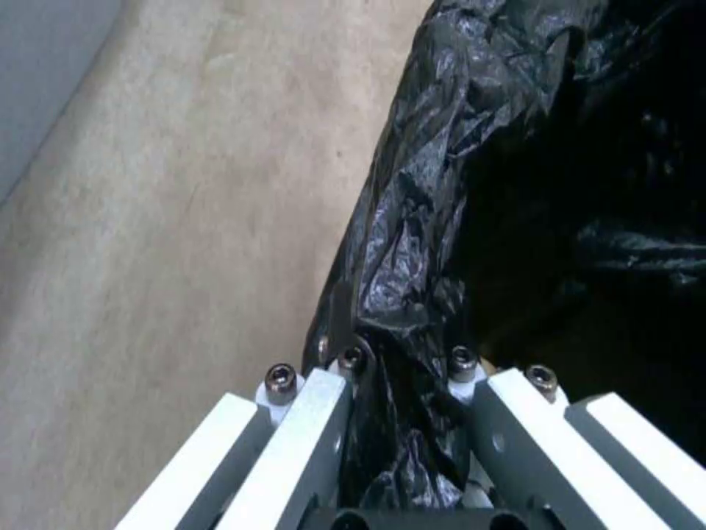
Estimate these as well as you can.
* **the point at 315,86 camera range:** 23 inches
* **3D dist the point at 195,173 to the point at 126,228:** 4 inches
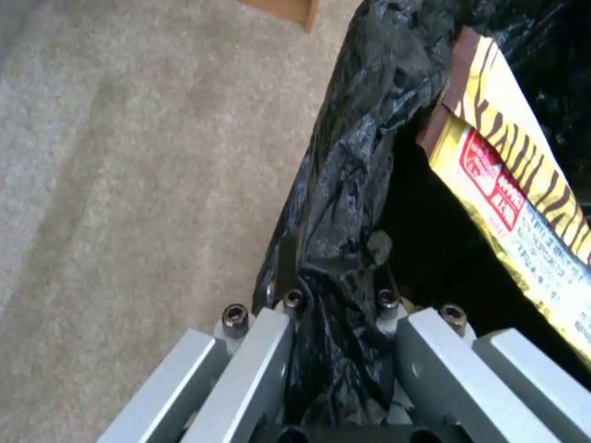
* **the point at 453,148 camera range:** 4 inches
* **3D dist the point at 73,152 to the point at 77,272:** 5 inches
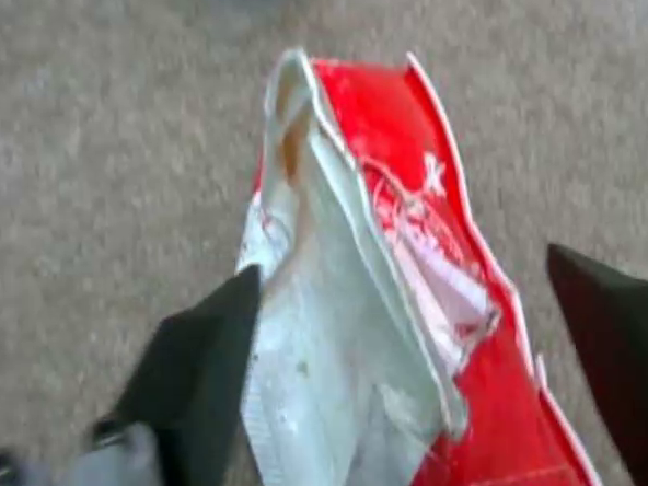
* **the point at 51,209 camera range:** 7 inches
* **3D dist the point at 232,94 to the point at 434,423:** 5 inches
